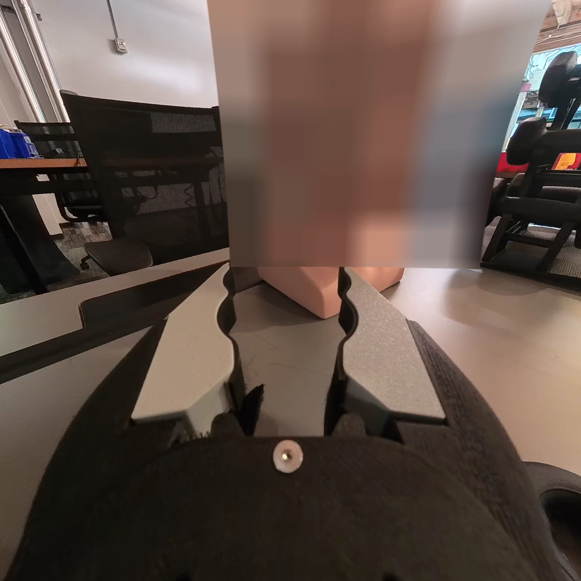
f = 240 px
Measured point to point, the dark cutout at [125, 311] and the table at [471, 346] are 16 in apart.
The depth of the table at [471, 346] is 10 in.
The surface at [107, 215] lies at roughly 26 in from the camera.
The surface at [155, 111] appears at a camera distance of 28 in.
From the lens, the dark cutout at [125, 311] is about 12 in away.
